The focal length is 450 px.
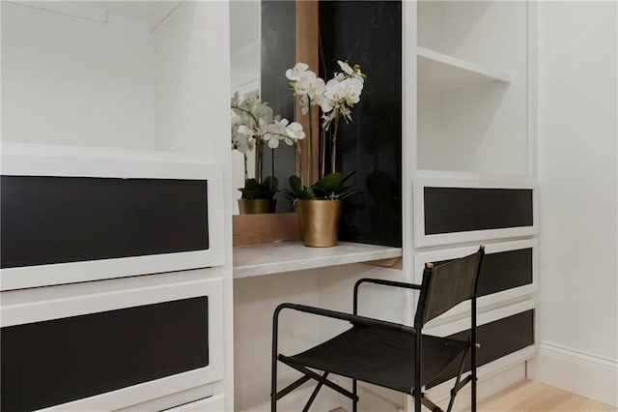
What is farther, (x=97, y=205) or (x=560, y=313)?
(x=560, y=313)

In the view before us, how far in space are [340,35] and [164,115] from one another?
825 mm

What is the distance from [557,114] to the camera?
1.92 meters

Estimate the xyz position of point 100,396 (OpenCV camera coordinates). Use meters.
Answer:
(-0.43, 0.39, 0.93)

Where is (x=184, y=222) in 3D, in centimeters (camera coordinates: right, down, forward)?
(-29, 4, 104)

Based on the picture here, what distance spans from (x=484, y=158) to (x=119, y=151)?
1686mm

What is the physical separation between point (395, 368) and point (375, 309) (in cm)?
43

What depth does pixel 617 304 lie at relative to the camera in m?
1.75

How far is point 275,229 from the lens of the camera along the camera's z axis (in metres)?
1.70

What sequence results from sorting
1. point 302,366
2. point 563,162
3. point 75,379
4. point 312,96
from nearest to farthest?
1. point 75,379
2. point 302,366
3. point 312,96
4. point 563,162

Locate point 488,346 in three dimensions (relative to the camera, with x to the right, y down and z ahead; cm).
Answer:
(71, 55, 176)

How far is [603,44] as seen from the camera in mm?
1770

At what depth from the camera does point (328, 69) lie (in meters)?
1.82

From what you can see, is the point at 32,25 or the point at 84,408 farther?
the point at 32,25

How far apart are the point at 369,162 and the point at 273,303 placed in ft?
2.09

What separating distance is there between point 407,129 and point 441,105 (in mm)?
884

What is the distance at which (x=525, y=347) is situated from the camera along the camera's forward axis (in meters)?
1.92

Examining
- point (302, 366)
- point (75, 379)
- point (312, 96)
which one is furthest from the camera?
point (312, 96)

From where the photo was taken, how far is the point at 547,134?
1.95m

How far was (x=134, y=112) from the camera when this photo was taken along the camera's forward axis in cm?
134

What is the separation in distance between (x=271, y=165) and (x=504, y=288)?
41.7 inches

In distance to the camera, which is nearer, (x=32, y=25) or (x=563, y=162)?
(x=32, y=25)

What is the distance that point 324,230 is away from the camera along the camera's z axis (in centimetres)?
154
